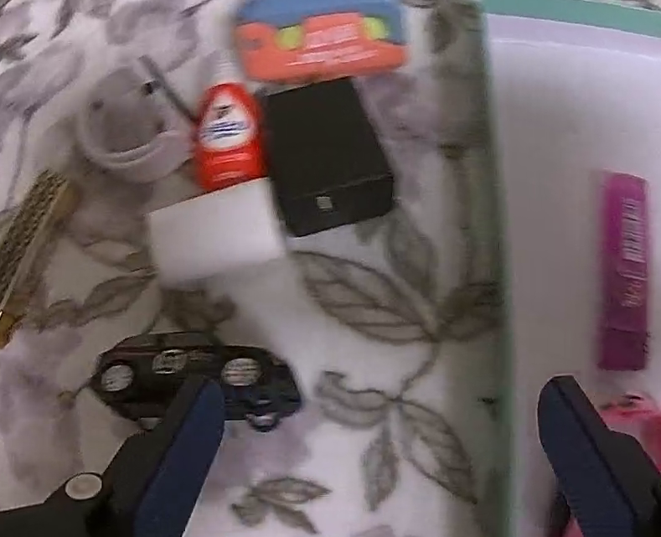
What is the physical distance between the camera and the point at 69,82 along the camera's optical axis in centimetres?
23.6

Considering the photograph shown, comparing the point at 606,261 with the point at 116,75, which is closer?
the point at 606,261

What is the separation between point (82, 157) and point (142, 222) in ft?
0.17

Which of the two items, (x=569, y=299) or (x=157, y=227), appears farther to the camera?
(x=569, y=299)

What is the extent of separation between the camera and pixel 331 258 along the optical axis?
198 mm

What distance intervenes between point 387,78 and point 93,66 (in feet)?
0.51

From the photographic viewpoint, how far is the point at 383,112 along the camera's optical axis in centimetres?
21.5

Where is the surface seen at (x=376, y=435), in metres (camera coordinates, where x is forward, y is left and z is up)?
(0.178, -0.016, -0.060)

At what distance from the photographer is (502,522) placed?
163 mm

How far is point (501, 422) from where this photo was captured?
0.17 m

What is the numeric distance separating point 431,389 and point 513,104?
128 millimetres

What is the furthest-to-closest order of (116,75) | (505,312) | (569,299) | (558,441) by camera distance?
(116,75) → (569,299) → (505,312) → (558,441)

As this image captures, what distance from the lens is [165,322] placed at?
19.6cm

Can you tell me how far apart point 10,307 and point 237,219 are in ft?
0.39

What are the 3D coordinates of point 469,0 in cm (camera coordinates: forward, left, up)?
(23.1, -6.9, 13.7)

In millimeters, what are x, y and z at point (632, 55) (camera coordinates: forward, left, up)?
(213, -152, 108)

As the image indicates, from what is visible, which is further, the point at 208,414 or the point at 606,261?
the point at 606,261

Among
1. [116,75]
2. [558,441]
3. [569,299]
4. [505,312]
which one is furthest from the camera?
[116,75]

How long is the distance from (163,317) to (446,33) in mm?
182

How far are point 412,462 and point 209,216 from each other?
0.361ft

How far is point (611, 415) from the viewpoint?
0.505ft

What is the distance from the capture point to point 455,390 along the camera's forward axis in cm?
18.0

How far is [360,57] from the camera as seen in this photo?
20.6cm
